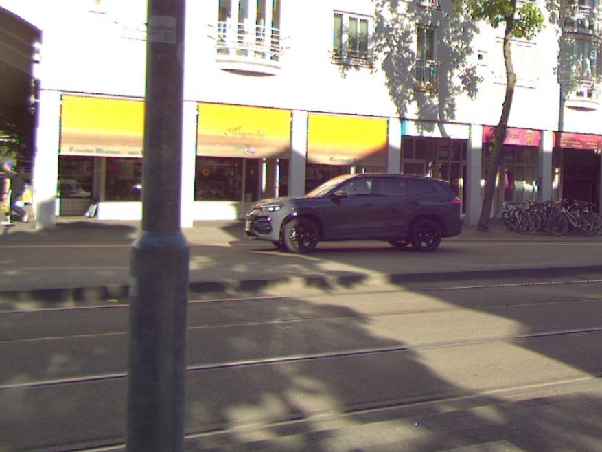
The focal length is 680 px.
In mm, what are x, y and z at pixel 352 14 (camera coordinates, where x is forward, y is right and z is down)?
(21418, 1645, -6517)

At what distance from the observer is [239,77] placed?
65.9 ft

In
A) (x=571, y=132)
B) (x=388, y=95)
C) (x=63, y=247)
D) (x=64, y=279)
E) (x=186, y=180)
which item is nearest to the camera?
(x=64, y=279)

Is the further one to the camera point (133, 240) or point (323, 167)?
point (323, 167)

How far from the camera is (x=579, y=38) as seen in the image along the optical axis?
24365 millimetres

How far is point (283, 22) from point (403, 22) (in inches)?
166

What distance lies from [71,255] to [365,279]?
17.4 ft

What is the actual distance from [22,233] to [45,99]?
11.3 ft

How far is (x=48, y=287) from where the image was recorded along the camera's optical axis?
9.00 meters

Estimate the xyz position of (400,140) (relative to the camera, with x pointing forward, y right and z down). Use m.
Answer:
(25.58, 3.82, -3.14)

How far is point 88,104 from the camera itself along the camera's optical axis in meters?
18.9

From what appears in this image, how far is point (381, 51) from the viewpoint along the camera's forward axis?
852 inches

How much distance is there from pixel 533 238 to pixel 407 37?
26.5ft

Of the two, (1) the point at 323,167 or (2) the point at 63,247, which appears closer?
(2) the point at 63,247

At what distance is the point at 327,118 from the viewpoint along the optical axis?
69.9 feet

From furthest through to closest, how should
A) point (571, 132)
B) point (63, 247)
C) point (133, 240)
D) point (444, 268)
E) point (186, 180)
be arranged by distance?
point (571, 132), point (186, 180), point (133, 240), point (63, 247), point (444, 268)

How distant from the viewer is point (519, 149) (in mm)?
27645

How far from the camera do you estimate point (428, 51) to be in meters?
22.5

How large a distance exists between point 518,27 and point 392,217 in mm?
9241

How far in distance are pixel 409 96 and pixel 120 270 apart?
1422cm

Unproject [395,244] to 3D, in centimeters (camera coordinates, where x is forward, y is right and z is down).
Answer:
(1545, 219, 41)

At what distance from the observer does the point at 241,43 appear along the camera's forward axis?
1989 cm
